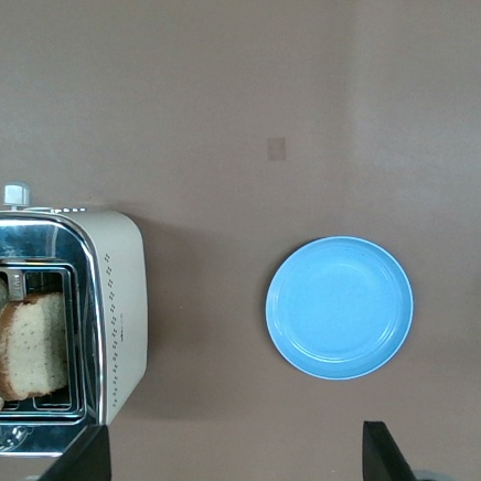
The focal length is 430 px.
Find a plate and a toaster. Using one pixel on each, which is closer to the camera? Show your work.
Plate: at (340, 295), depth: about 58.7 cm
Toaster: at (77, 253), depth: about 40.0 cm
Compare the depths: 40.0 < 58.7
Answer: toaster
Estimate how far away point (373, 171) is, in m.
0.566
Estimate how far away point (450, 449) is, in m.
0.632
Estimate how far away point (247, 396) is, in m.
0.615
